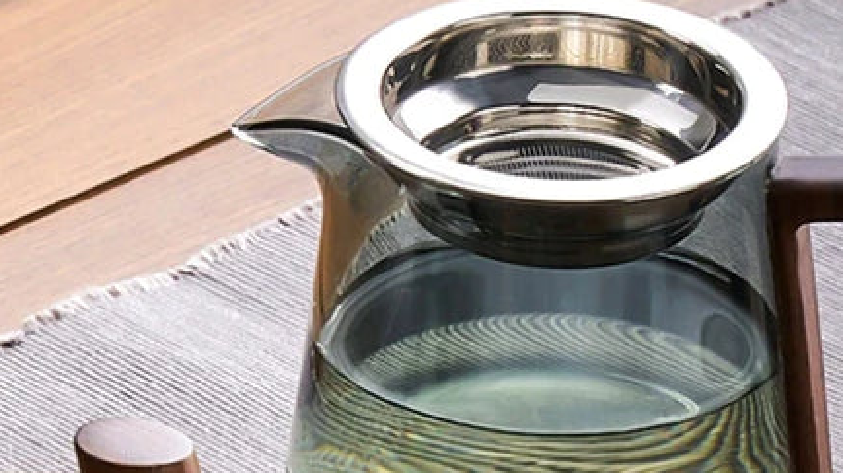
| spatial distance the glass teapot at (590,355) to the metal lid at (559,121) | 5.1 cm |
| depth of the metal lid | 86.0 cm |
